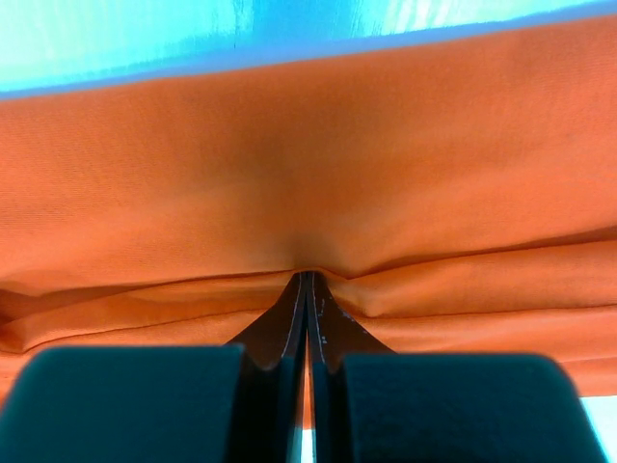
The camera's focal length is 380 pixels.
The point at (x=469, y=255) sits 14.9 centimetres from the camera.
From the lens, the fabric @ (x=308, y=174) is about 12.1 centimetres away.
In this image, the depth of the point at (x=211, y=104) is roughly 10.6 centimetres.
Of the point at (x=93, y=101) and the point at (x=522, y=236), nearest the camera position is the point at (x=93, y=101).
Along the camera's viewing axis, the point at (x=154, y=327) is 15.9 centimetres out.
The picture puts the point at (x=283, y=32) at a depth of 9.5 centimetres.
